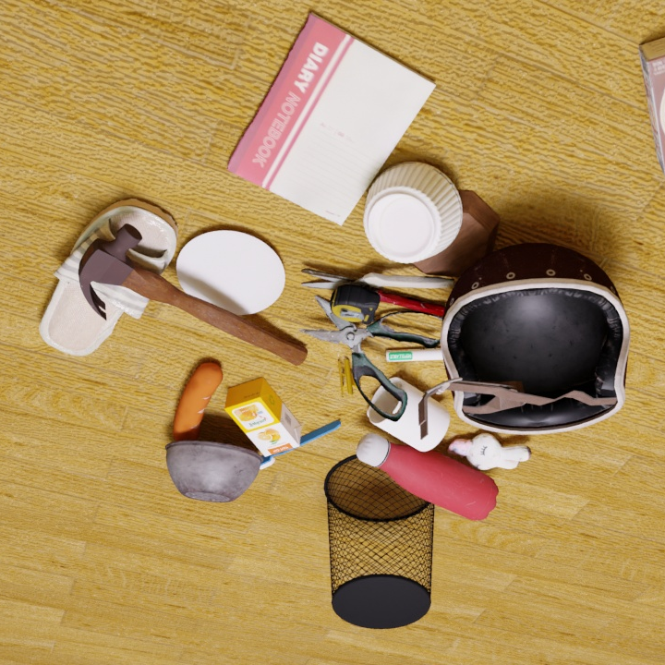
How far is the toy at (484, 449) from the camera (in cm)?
128.9
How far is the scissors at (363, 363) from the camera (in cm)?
111.6
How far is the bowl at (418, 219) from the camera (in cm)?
95.7
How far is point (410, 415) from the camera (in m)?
1.177
